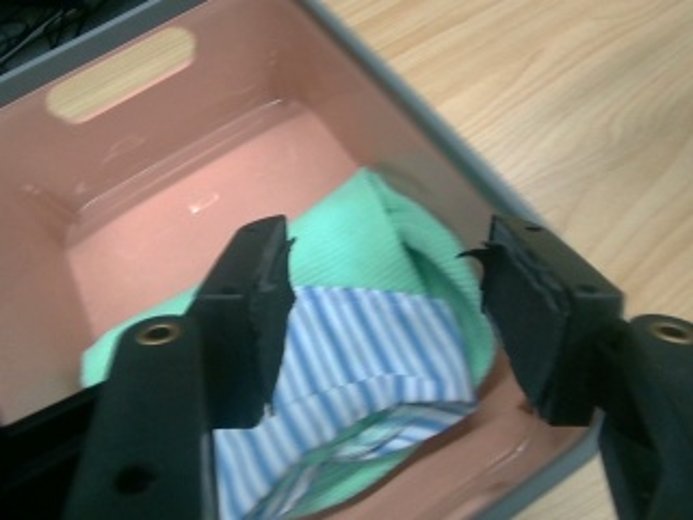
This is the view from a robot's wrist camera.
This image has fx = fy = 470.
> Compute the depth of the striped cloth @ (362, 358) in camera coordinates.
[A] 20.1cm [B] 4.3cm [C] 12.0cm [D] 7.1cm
[A]
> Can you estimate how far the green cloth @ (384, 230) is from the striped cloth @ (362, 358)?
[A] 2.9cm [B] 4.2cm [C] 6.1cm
[C]
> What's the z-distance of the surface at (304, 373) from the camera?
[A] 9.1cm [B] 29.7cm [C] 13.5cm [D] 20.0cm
[D]
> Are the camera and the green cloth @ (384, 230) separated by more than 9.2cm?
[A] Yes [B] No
[A]
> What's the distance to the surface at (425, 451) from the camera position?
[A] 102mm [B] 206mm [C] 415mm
[B]
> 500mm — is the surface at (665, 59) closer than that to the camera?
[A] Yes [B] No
[A]
